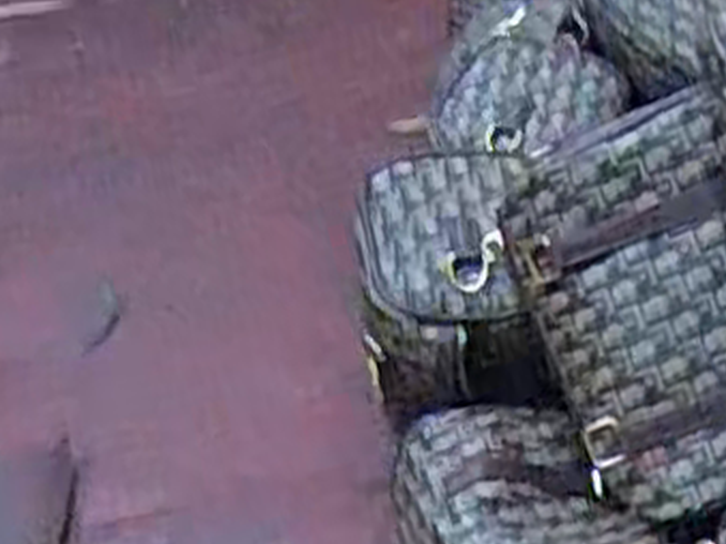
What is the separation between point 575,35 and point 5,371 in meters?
0.48

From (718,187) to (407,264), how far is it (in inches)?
7.52

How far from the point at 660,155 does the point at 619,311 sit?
86mm

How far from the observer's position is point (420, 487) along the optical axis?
0.82 metres

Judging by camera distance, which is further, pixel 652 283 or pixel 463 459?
pixel 463 459

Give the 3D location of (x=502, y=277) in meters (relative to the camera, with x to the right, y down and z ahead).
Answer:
(0.078, 0.003, 0.819)

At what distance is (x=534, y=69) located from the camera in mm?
1012

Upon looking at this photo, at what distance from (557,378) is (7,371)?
482 mm

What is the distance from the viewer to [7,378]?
3.654ft

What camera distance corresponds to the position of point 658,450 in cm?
77.9

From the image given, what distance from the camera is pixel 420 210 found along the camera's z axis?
85.1 cm

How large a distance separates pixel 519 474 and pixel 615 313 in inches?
4.55

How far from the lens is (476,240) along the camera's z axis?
2.791 ft

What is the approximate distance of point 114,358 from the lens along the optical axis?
111.2 centimetres

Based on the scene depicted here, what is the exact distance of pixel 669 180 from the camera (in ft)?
2.46

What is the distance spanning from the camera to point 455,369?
2.789 ft

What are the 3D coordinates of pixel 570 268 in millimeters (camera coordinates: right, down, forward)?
(111, -1, 776)

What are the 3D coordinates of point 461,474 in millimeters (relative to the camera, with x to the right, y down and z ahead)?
(56, 115, 832)

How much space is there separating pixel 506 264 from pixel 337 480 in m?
0.23
